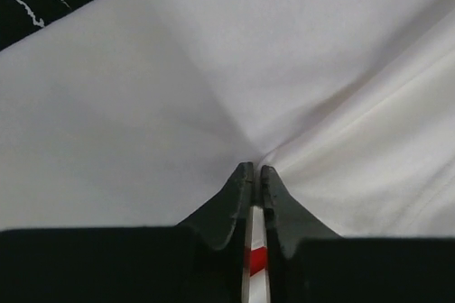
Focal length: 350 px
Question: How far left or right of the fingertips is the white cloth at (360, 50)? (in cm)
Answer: right: 4.4

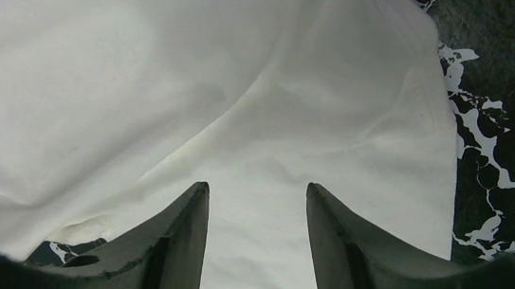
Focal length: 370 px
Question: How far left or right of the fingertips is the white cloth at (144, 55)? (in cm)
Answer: left: 6.0

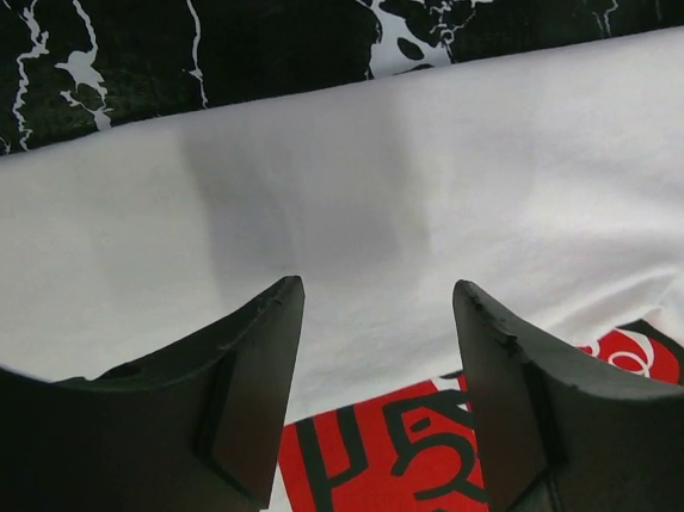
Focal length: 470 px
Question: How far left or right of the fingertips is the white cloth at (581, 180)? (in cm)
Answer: right: 7.7

